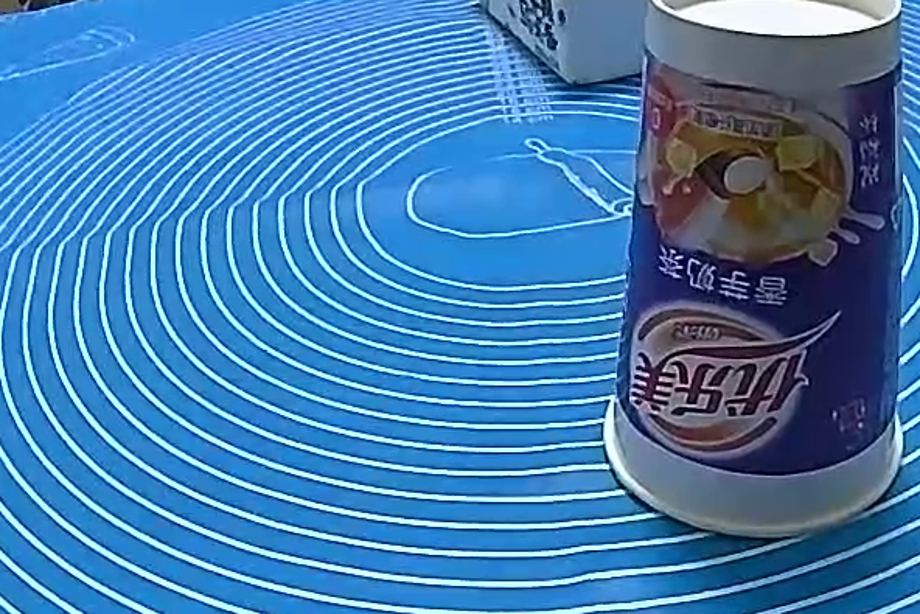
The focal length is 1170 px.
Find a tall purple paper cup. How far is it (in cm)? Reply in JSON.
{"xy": [760, 255], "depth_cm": 23.6}
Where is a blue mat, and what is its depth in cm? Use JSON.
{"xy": [247, 411], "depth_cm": 33.4}
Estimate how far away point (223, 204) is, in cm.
42.7
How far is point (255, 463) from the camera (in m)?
0.32
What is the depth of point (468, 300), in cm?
36.6
